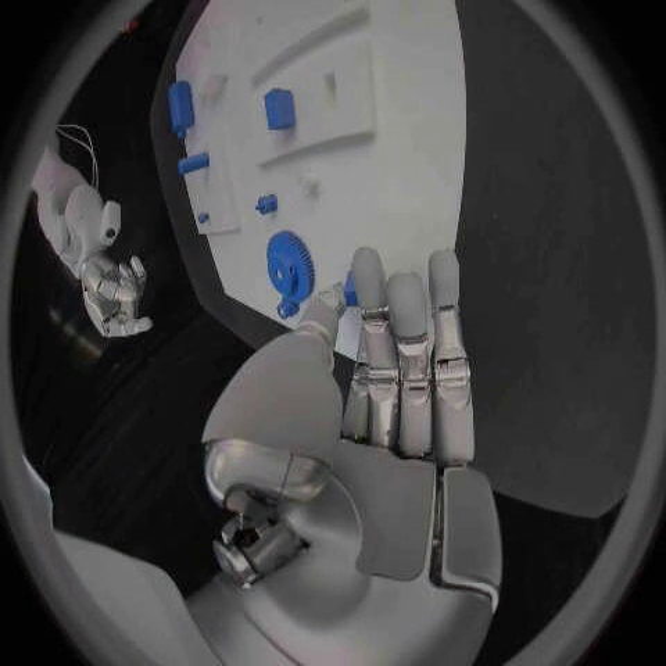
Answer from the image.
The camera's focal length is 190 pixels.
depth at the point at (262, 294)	26.5 cm
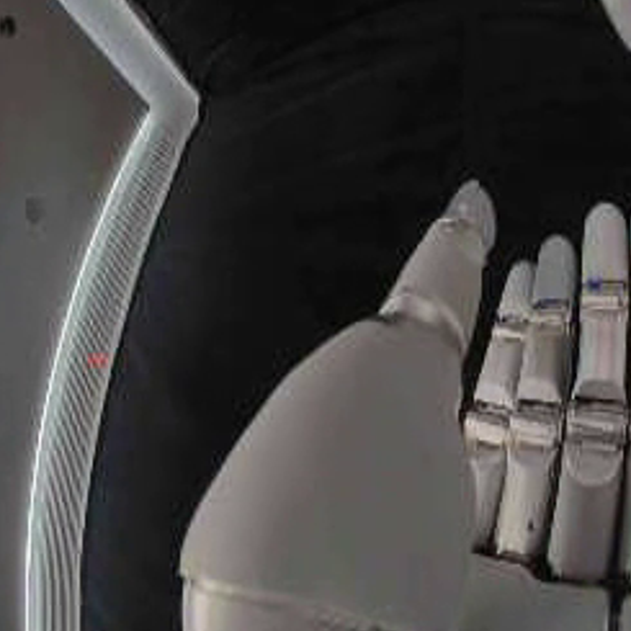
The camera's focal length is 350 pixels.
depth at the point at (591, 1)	71.7 cm
